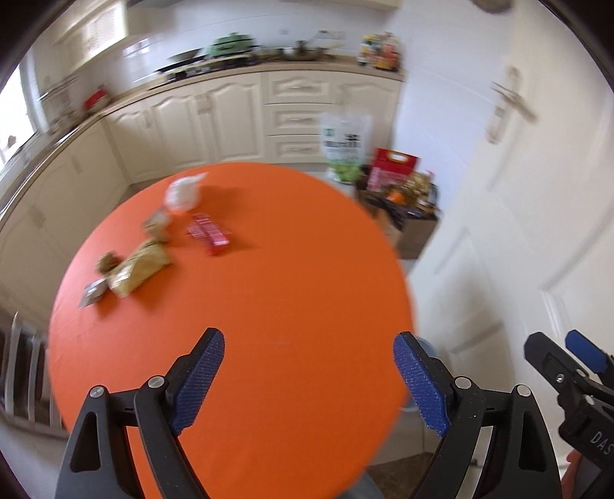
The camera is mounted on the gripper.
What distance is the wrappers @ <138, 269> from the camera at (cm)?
Approx. 27.7cm.
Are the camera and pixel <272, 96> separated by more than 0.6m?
Yes.
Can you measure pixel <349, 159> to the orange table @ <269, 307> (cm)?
Approx. 145.7cm.
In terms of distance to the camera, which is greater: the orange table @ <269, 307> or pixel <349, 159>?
Pixel <349, 159>.
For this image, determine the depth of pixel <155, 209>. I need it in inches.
Approx. 14.9in.
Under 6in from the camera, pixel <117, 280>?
No.
